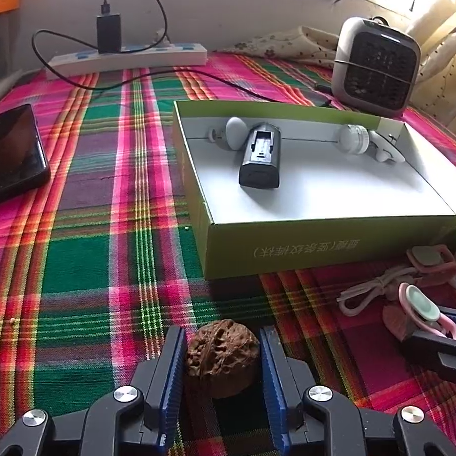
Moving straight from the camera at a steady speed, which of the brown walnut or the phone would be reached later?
the phone
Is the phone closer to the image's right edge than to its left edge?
no
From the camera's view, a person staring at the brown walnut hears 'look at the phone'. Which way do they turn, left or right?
left
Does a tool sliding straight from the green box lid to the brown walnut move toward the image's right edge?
no
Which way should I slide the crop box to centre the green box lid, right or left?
right
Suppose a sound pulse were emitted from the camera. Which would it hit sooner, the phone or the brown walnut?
the brown walnut
